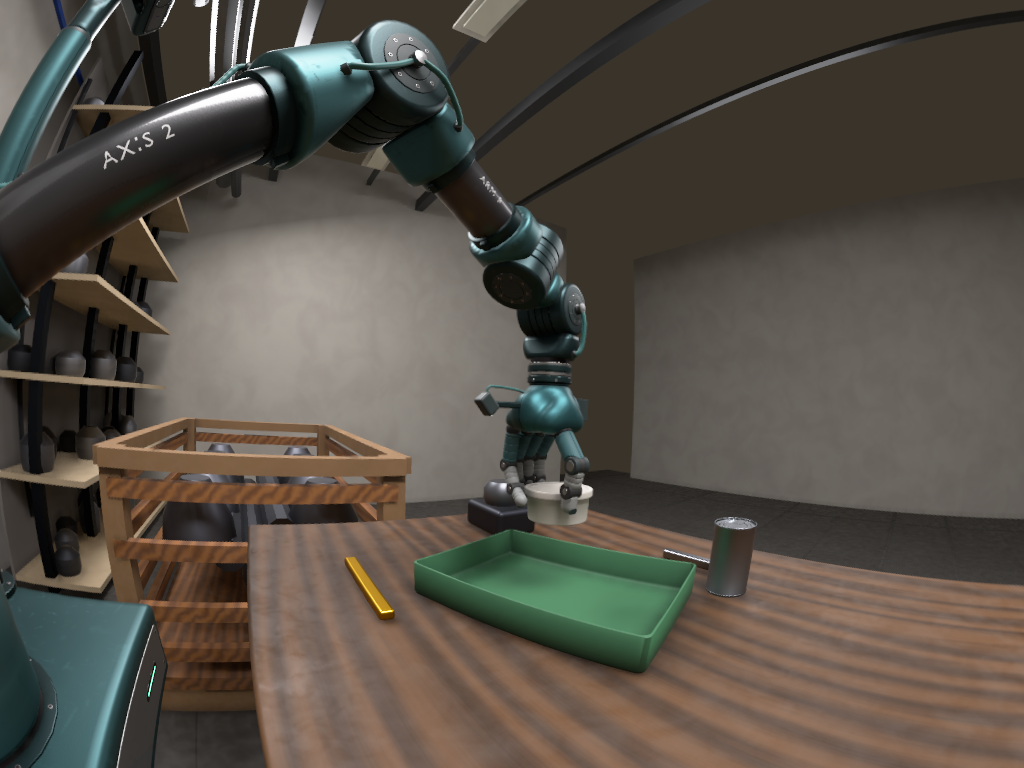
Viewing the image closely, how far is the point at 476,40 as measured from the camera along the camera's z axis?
1926 millimetres

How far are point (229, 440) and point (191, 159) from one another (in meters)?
2.376

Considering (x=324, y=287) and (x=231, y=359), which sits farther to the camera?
(x=324, y=287)

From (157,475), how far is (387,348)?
2.546 m

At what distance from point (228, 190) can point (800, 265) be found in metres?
6.242

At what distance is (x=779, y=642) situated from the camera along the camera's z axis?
351 mm

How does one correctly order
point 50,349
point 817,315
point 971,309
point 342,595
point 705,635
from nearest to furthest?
1. point 705,635
2. point 342,595
3. point 50,349
4. point 971,309
5. point 817,315

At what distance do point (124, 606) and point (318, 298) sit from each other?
12.267 feet

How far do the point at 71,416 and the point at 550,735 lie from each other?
3.140 meters

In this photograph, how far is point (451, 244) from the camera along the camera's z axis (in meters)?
4.330

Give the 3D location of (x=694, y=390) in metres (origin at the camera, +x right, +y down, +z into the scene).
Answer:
(2.485, 0.088, 5.260)

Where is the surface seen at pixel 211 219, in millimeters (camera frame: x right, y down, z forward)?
(-2758, -1510, 2886)

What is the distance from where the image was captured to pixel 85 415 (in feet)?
4.845

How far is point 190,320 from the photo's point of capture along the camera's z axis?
2823 mm

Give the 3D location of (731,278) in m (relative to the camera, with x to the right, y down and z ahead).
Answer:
(2.903, -1.395, 4.823)

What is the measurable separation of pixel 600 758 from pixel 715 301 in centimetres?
567.6

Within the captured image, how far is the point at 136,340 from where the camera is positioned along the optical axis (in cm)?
235.0

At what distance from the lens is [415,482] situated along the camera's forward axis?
158.98 inches

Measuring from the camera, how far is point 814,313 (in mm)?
3866

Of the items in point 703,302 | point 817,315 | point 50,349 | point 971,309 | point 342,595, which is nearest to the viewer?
point 342,595

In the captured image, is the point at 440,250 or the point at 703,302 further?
the point at 703,302

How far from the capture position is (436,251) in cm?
422.7

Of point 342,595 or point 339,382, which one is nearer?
point 342,595
